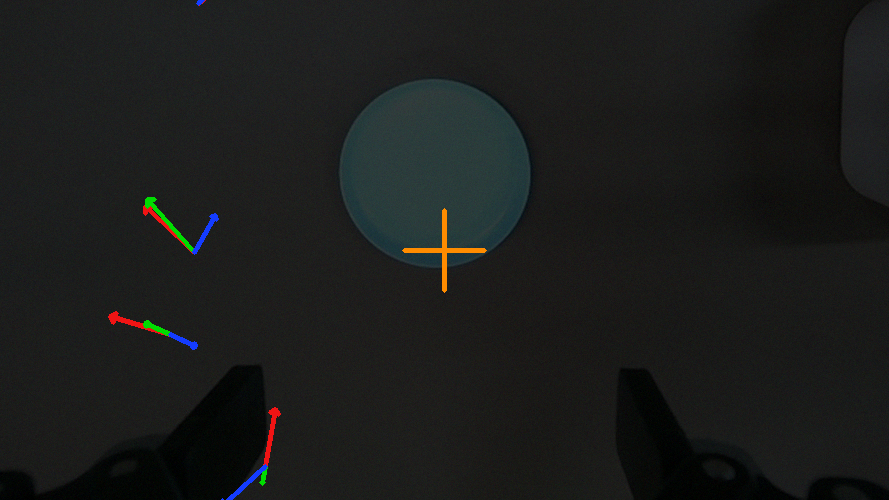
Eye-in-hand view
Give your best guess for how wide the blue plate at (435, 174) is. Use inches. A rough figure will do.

7

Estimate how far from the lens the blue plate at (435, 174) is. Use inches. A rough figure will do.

24

